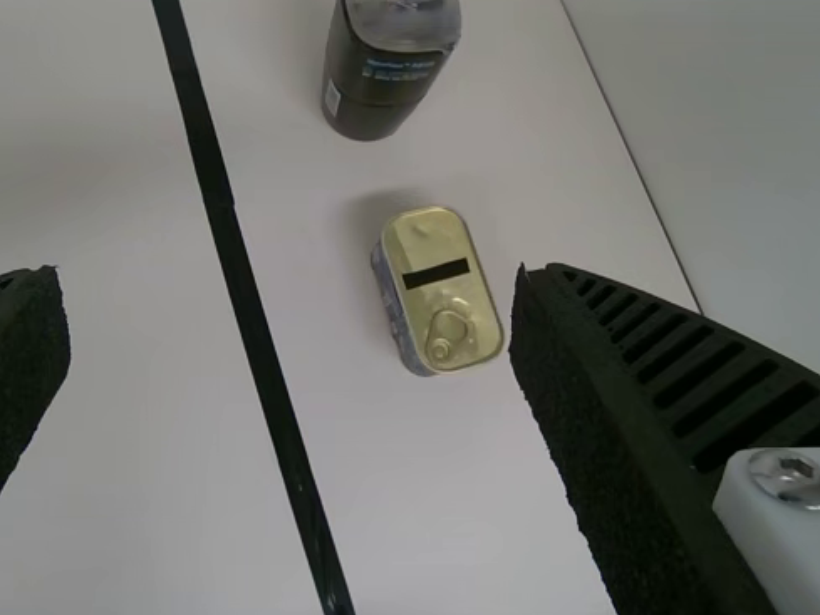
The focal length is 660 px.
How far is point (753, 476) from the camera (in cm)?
6.1
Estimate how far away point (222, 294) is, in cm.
42.2
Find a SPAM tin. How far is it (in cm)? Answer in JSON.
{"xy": [433, 294], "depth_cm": 39.7}
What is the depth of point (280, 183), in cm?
45.1
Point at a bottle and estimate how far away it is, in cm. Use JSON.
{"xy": [384, 51], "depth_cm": 36.0}
